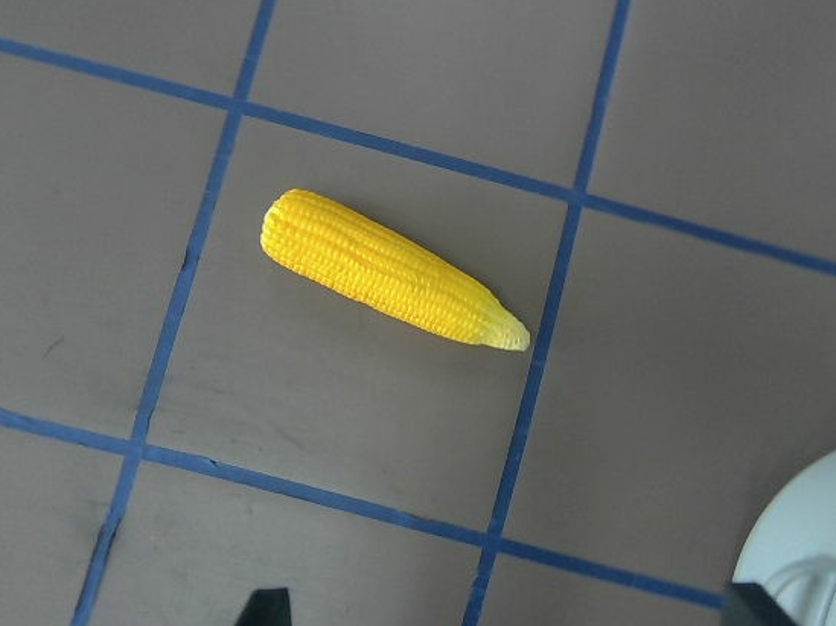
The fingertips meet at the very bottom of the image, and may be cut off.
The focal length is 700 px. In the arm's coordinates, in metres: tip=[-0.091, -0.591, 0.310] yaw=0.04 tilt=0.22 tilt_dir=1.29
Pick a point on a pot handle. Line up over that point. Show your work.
Pot handle: pixel (801, 587)
Going straight down, the gripper lands at: (433, 482)
Error right in the picture ≈ 0.185 m
Error up in the picture ≈ -0.048 m
Picture right, in the arm's axes = (cos(yaw), sin(yaw)) = (cos(0.04), sin(0.04)) = (0.999, 0.040)
Picture up, in the arm's axes = (-sin(yaw), cos(yaw)) = (-0.040, 0.999)
Move = error right × picture right + error up × picture up = 0.185 × (0.999, 0.040) + (-0.048) × (-0.040, 0.999) = (0.187, -0.041) m
Goal = tip + move = (-0.091, -0.591) + (0.187, -0.041) = (0.096, -0.632) m
Length of the move = √(0.187² + (-0.041)²) = 0.191 m
Lined up already (within 0.02 m)? 0.191 ≥ 0.02, so no
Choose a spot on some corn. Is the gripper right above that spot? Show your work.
Corn: pixel (314, 236)
Going straight down, the gripper lands at: (433, 482)
Error right in the picture ≈ -0.074 m
Error up in the picture ≈ 0.153 m
Picture right, in the arm's axes = (cos(yaw), sin(yaw)) = (cos(0.04), sin(0.04)) = (0.999, 0.040)
Picture up, in the arm's axes = (-sin(yaw), cos(yaw)) = (-0.040, 0.999)
Move = error right × picture right + error up × picture up = -0.074 × (0.999, 0.040) + 0.153 × (-0.040, 0.999) = (-0.080, 0.150) m
Goal = tip + move = (-0.091, -0.591) + (-0.080, 0.150) = (-0.171, -0.441) m
Length of the move = √((-0.080)² + 0.150²) = 0.170 m
Lined up (within 0.02 m)? 0.170 ≥ 0.02, so no
